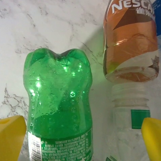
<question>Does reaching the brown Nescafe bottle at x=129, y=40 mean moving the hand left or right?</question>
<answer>Easy: right.</answer>
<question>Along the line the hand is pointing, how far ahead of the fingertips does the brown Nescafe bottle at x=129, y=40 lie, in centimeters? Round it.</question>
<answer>Approx. 6 centimeters.</answer>
